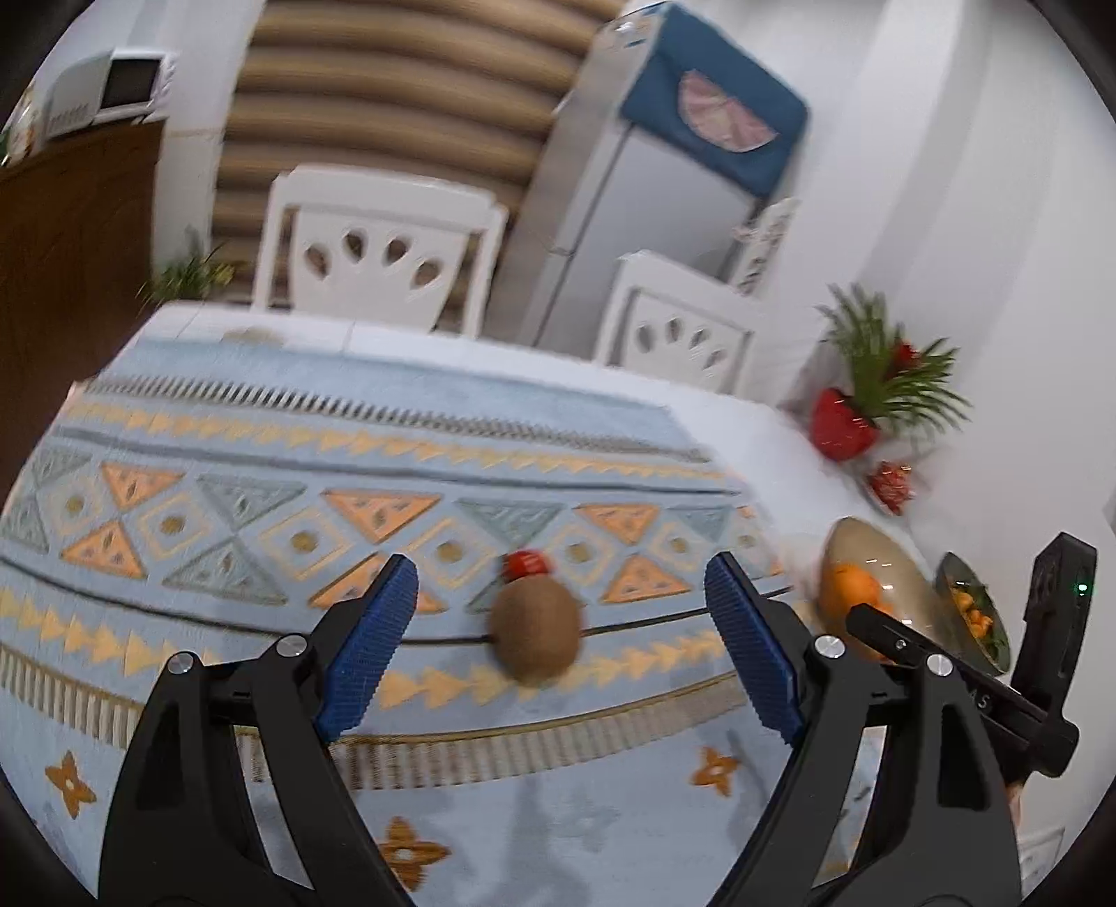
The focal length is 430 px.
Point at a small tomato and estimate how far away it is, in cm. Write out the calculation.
Location: (525, 564)
Opposite edges: (501, 569), (547, 559)
Size in pixels = √((547 - 501)² + (569 - 559)²) = 47 px
Physical size ≈ 3.1 cm
Distance = focal length × physical size / size in pixels = 430 × 3.1 / 47 = 28.4 cm
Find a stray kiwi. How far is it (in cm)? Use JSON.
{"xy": [536, 635], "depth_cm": 22.0}
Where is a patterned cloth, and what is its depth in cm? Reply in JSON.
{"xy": [293, 446], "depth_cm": 28.6}
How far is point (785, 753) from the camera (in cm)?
23.3
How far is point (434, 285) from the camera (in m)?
0.615
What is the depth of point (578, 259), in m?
1.089
